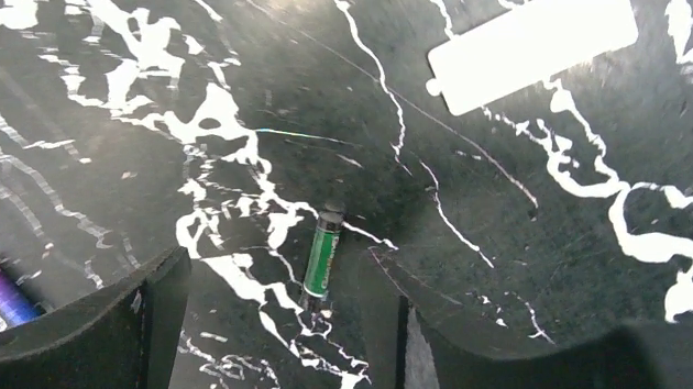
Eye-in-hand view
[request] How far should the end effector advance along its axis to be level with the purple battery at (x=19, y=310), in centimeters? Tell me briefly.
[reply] The gripper's remaining advance to be level with the purple battery at (x=19, y=310) is 2.2cm.
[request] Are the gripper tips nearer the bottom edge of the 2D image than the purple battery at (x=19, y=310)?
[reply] No.
